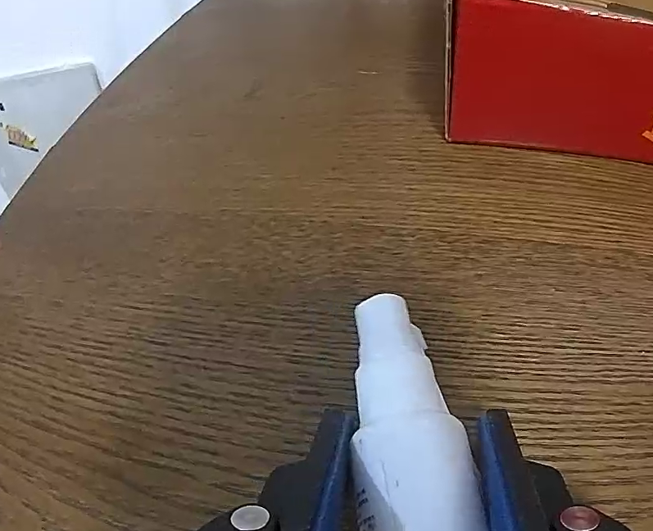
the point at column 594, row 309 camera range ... 5.8 inches
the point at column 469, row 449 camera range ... 3.9 inches
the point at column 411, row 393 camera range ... 4.1 inches
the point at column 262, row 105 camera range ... 9.7 inches
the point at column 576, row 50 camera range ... 6.2 inches
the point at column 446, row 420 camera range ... 4.0 inches
